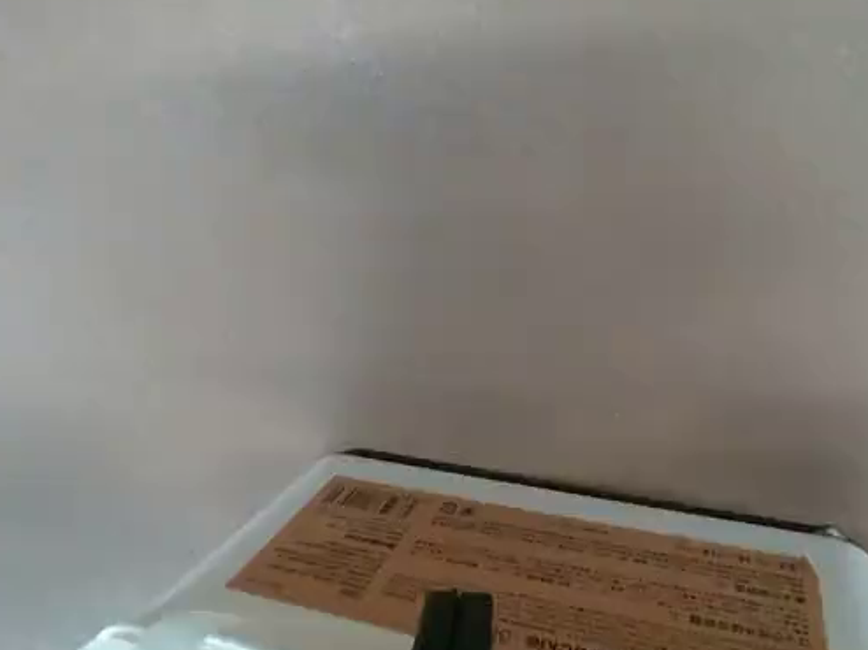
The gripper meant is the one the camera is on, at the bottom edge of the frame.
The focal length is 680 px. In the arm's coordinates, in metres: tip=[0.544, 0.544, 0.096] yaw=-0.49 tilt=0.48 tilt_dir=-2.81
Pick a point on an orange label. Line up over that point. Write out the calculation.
Orange label: at (550, 571)
Where the gripper would land: (562, 436)
Error right in the picture ~ 0.010 m
Error up in the picture ~ -0.014 m
Picture right, in the arm's axes = (cos(yaw), sin(yaw)) = (cos(-0.49), sin(-0.49)) = (0.882, -0.471)
Picture up, in the arm's axes = (-sin(yaw), cos(yaw)) = (0.471, 0.882)
Move = error right * picture right + error up * picture up = 0.010 * (0.882, -0.471) + (-0.014) * (0.471, 0.882) = (0.002, -0.017) m
Target = tip + move = (0.544, 0.544) + (0.002, -0.017) = (0.546, 0.527) m
Distance to move = sqrt(0.002**2 + (-0.017)**2) = 0.017 m
Already lined up (within 0.02 m)? 0.017 < 0.02, so yes
